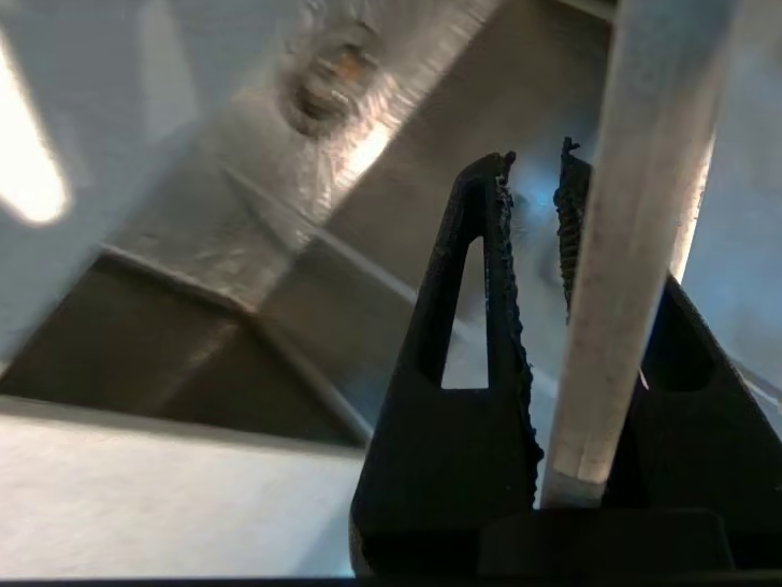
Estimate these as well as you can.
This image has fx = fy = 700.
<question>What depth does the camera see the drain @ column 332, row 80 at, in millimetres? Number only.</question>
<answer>658</answer>
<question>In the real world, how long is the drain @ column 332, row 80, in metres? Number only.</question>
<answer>0.120</answer>
